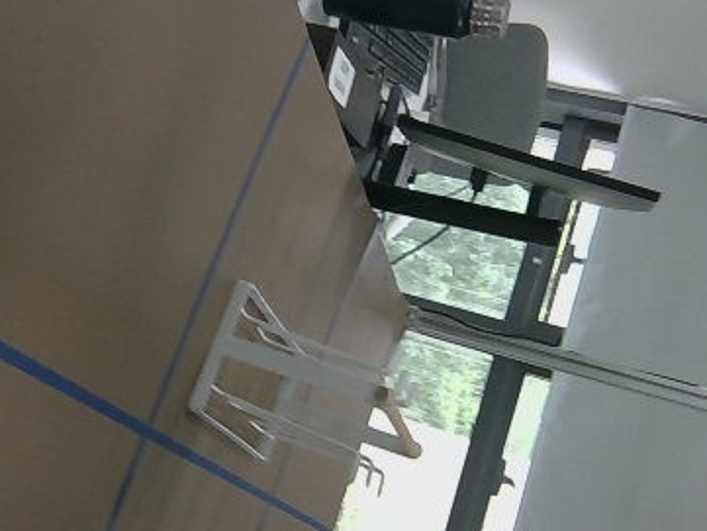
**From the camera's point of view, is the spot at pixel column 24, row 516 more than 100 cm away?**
no

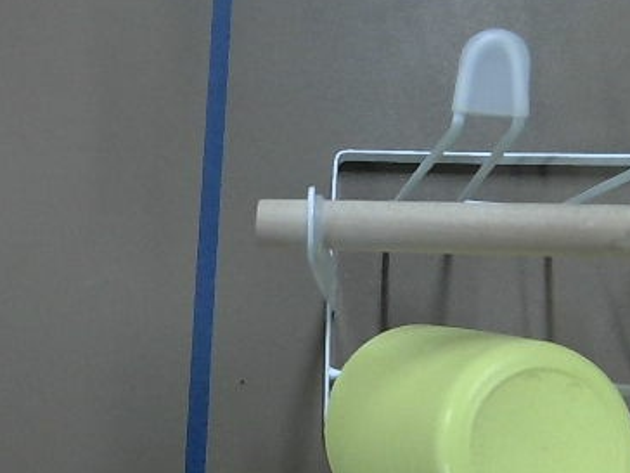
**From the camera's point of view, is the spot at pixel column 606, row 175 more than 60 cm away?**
no

